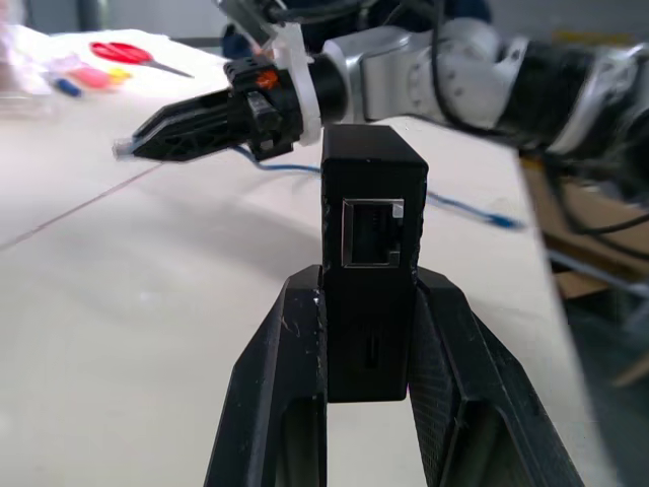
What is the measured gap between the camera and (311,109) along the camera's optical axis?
0.246m

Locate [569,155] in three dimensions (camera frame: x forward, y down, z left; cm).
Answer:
(25.3, -5.7, -15.7)

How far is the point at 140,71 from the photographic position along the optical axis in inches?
22.32

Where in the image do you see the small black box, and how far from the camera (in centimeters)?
[369,253], 8.2 centimeters

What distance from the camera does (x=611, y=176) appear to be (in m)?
0.255

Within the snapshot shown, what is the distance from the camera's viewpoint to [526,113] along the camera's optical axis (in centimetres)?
24.1

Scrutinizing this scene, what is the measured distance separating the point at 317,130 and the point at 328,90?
0.082 feet

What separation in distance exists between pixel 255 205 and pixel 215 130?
11.5cm

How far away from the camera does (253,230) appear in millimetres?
322

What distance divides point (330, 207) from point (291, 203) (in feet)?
0.948

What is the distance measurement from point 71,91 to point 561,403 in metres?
0.552

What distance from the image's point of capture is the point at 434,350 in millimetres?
70

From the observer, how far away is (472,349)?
67 mm

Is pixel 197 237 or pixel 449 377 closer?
pixel 449 377

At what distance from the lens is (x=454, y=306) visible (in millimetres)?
77

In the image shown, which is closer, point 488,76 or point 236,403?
point 236,403

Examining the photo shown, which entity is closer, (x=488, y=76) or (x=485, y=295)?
(x=488, y=76)

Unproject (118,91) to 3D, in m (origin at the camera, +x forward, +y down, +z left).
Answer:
(0.488, -0.187, 0.252)

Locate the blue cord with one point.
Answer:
(467,209)
